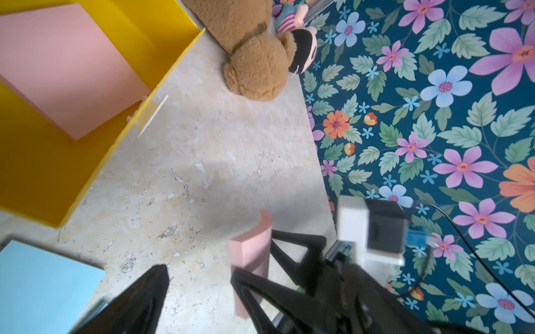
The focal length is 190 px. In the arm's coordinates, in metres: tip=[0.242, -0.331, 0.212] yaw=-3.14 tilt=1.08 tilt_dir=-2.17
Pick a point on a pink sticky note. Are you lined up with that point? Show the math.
Pink sticky note: pixel (63, 66)
Going straight down, the gripper lands at: (137, 254)
Error right in the picture ≈ -0.099 m
Error up in the picture ≈ 0.129 m
Picture right, in the arm's axes = (cos(yaw), sin(yaw)) = (cos(-3.14), sin(-3.14)) = (-1.000, -0.002)
Picture up, in the arm's axes = (-sin(yaw), cos(yaw)) = (0.002, -1.000)
Move = error right × picture right + error up × picture up = -0.099 × (-1.000, -0.002) + 0.129 × (0.002, -1.000) = (0.099, -0.129) m
Target = tip + move = (0.242, -0.331) + (0.099, -0.129) = (0.341, -0.460) m
Distance to move = √(0.099² + (-0.129)²) = 0.163 m
Lined up (within 0.02 m)? 0.163 ≥ 0.02, so no
